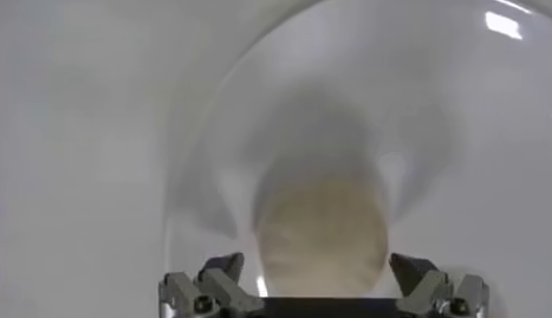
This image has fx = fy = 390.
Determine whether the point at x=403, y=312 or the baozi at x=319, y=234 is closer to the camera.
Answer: the point at x=403, y=312
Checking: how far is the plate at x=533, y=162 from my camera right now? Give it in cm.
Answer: approx. 24 cm
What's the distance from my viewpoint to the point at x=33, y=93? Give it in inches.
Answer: approx. 10 in
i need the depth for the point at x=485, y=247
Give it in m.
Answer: approx. 0.24 m
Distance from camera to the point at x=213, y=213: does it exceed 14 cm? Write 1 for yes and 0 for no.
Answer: 1
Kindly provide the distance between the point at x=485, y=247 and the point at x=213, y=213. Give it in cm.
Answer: approx. 18 cm
